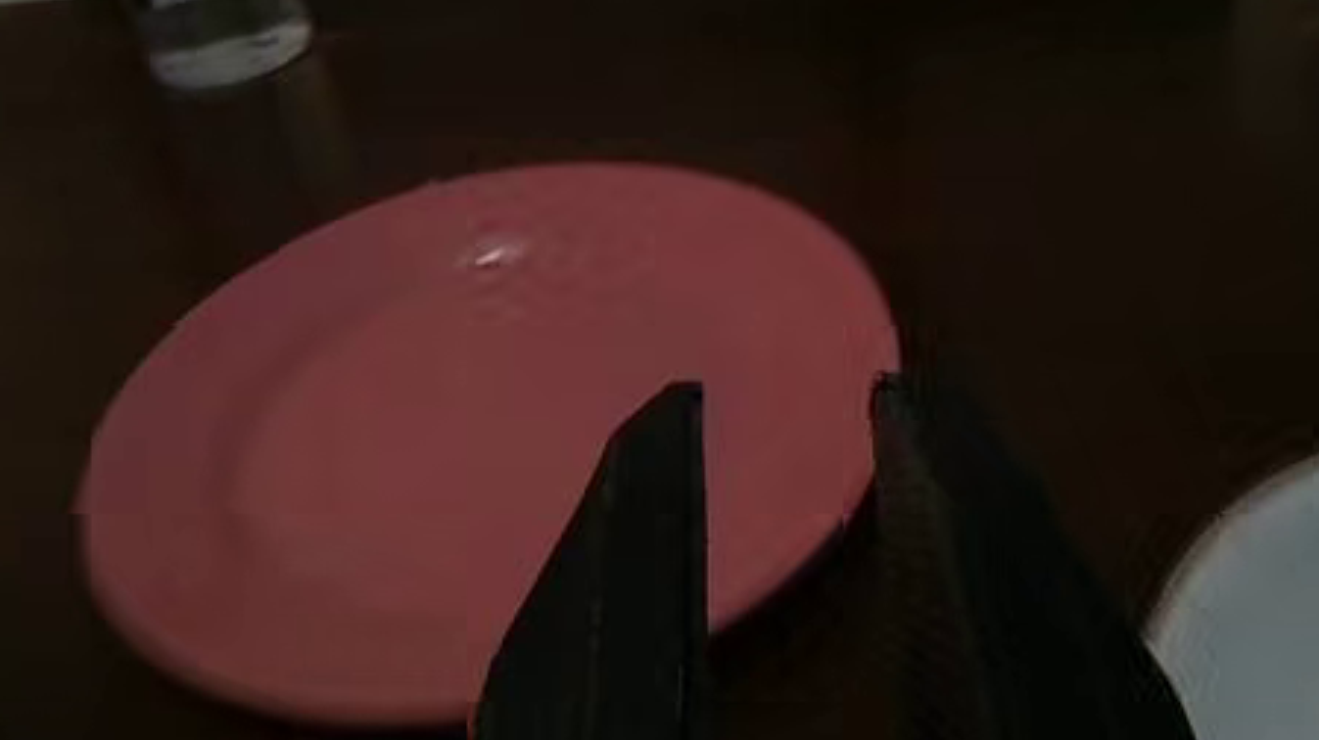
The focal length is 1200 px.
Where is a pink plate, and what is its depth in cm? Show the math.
Pixel: (339, 477)
Edge pixels: (93, 580), (880, 294)
Apparent size = √((880 - 93)² + (580 - 294)²) = 837 px
True size ≈ 19.5 cm
Distance = focal length · true size / apparent size = 1200 · 19.5 / 837 = 28.0 cm
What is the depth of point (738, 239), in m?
0.342
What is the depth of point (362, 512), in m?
0.287
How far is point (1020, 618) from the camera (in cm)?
7.1
